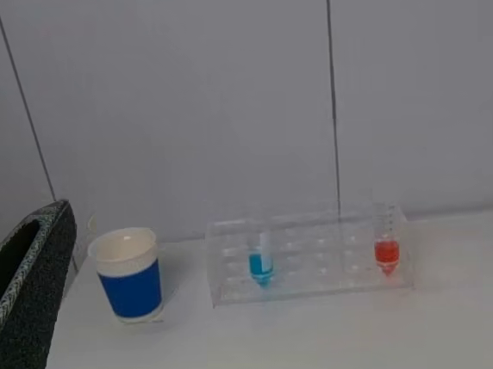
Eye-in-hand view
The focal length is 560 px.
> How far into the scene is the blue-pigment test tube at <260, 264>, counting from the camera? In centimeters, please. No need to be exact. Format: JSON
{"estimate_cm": 65}
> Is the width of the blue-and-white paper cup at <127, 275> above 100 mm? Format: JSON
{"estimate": false}
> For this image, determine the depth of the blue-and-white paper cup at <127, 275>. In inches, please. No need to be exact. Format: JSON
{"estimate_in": 24}
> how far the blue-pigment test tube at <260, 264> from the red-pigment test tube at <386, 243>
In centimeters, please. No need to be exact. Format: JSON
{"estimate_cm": 15}
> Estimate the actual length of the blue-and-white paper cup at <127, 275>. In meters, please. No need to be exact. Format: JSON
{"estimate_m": 0.11}
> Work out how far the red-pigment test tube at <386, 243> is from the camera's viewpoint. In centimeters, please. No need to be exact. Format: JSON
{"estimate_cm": 64}
